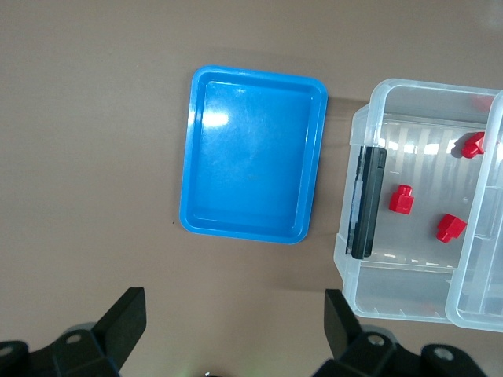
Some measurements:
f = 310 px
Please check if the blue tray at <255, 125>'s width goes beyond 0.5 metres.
no
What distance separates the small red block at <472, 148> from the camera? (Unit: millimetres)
600 millimetres
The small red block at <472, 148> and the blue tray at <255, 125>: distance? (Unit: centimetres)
43 centimetres
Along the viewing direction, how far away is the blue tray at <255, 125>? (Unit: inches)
24 inches
